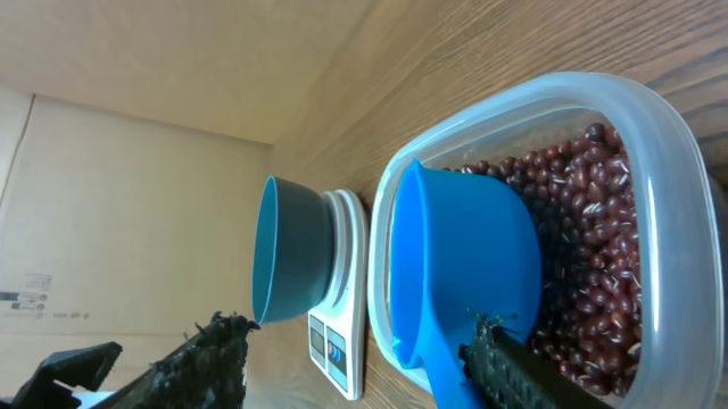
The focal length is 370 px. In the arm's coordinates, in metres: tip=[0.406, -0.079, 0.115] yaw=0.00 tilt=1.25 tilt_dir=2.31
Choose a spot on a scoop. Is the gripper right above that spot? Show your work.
Scoop: pixel (456, 261)
Going straight down, the gripper lands at: (588, 337)
Offset right in the picture ~ -0.006 m
Offset up in the picture ~ 0.025 m
Picture right, in the arm's axes = (cos(yaw), sin(yaw)) = (cos(0.00), sin(0.00)) = (1.000, 0.000)
Picture up, in the arm's axes = (-sin(yaw), cos(yaw)) = (0.000, 1.000)
Move = offset right * picture right + offset up * picture up = -0.006 * (1.000, 0.000) + 0.025 * (0.000, 1.000) = (-0.006, 0.025) m
Target = tip + move = (0.406, -0.079) + (-0.006, 0.025) = (0.400, -0.054) m
Distance to move = sqrt((-0.006)**2 + 0.025**2) = 0.026 m
Lined up (within 0.02 m)? 0.026 >= 0.02, so no
